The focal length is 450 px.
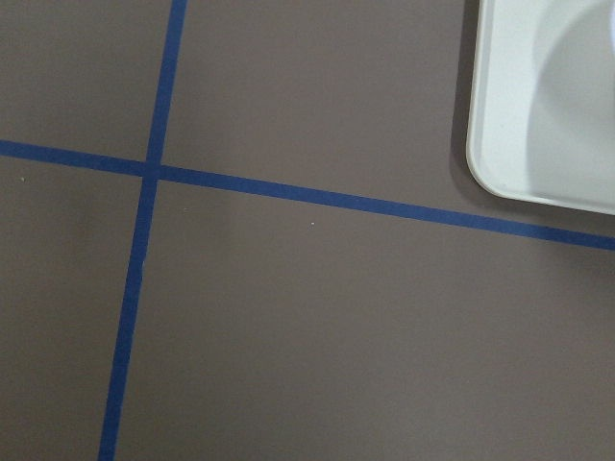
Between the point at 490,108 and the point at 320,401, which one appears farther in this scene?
the point at 490,108

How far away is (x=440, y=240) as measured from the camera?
0.321 meters

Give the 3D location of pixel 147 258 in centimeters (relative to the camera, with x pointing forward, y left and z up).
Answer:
(29.4, 10.6, -1.7)

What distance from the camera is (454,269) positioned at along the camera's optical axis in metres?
0.320

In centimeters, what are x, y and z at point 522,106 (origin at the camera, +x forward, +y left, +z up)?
(33.3, -16.0, 9.5)

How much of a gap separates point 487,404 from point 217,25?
32.7cm

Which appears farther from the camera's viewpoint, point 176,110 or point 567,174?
point 567,174

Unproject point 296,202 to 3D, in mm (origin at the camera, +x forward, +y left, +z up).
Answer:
(310, 8, 21)

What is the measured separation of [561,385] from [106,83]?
1.259 feet

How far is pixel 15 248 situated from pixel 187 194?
11.3cm

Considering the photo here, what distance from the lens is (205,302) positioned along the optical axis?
0.297 meters

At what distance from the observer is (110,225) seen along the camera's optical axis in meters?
0.293

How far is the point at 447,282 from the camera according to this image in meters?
0.319

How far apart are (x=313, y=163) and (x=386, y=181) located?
0.177 ft

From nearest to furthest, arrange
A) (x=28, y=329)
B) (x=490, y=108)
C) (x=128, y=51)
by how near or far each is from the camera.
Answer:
(x=28, y=329) → (x=128, y=51) → (x=490, y=108)

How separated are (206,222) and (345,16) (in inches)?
7.04

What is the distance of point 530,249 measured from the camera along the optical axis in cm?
32.9

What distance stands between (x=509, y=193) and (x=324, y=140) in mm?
137

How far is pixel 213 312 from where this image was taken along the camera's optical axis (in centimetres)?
29.7

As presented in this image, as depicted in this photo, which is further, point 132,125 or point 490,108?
point 490,108

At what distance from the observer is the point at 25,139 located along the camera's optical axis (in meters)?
0.290

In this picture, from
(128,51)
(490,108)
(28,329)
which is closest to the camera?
(28,329)

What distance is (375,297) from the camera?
0.312 meters
